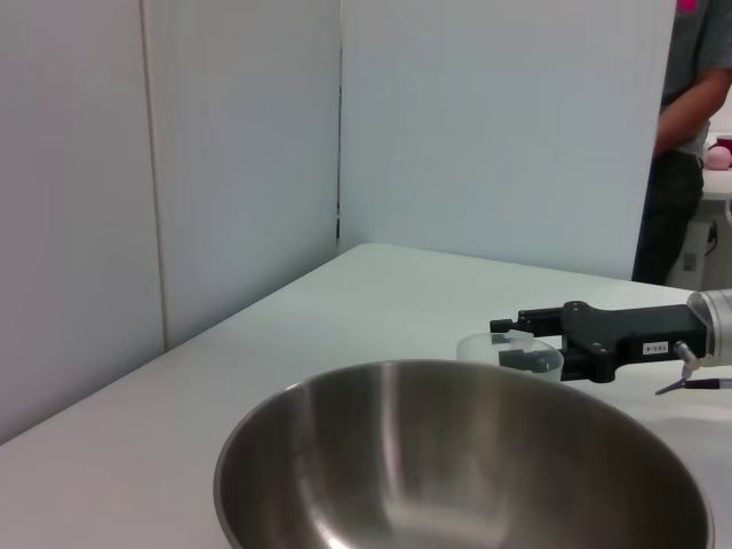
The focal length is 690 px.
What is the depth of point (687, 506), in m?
0.308
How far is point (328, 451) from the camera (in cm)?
39.8
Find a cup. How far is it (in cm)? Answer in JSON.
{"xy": [538, 364], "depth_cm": 47.9}
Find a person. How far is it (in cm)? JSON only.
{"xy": [687, 137], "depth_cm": 148.9}
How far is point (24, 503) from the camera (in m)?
0.430
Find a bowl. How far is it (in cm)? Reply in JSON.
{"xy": [459, 456], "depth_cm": 41.5}
